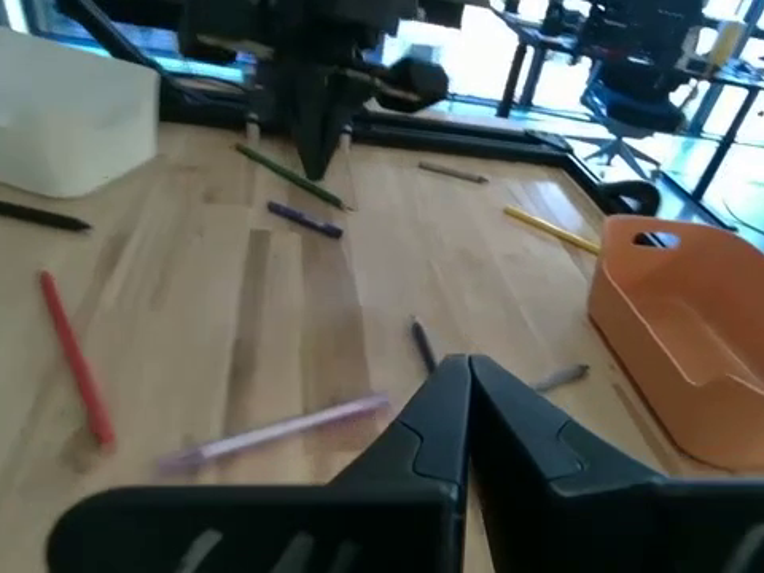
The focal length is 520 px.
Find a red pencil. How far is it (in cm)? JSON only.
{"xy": [101, 427], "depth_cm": 26.4}
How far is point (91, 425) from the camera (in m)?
0.267
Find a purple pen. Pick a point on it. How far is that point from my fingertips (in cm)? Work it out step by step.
Where the fingertips would meet: at (473, 374), depth ≈ 10.9 cm
Purple pen: at (196, 456), depth ≈ 26.6 cm
Ahead = object depth - fingertip depth = 26.6 - 10.9 = 15.7 cm
Right of the fingertips ≈ -12.9 cm
Down from the fingertips ≈ 7.0 cm
Total distance = √(ahead² + right² + down²) = √(15.7² + (-12.9)² + 7.0²) = 21.5 cm
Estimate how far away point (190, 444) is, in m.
0.272
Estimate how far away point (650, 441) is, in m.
0.342
